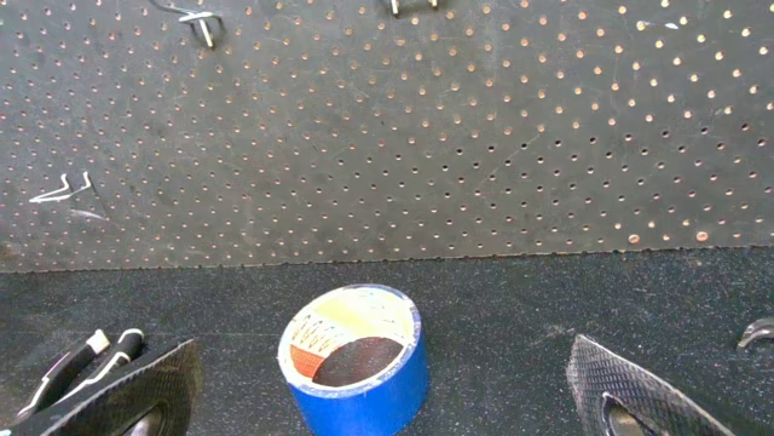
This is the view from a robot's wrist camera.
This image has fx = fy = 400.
Which way should I slide the picture under the crop box to centre the pegboard near x=506, y=127, right or left?

left

Which half of the photo should I crop off to remove the part of the pegboard near x=506, y=127, right or left?

right

